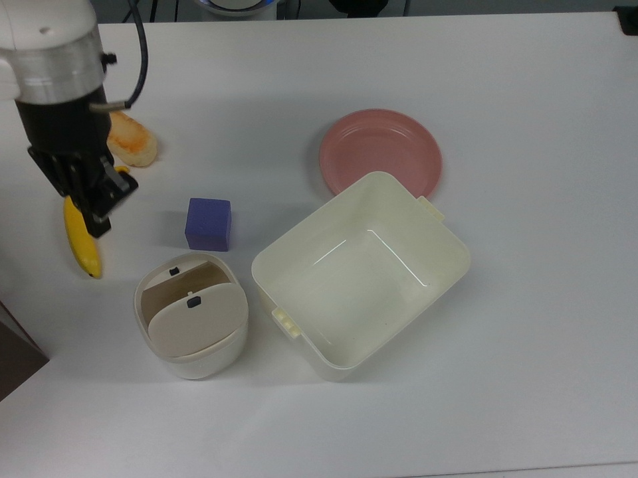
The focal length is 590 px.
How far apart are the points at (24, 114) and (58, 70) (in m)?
0.06
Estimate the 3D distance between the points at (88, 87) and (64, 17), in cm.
5.9
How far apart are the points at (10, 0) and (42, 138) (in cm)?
12.2
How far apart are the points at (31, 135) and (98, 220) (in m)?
0.12
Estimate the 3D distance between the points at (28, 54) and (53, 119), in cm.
6.2
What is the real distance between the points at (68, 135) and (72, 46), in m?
0.08
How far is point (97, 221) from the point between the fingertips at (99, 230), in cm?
2.8
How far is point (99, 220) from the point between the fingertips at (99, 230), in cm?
3.0
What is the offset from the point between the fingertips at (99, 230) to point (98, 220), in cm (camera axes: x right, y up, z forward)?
0.8, 1.0, -2.8
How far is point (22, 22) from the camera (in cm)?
42.8
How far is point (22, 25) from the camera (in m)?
0.43
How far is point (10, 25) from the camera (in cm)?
42.9
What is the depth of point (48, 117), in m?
0.49
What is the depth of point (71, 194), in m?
0.59
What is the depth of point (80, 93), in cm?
47.9
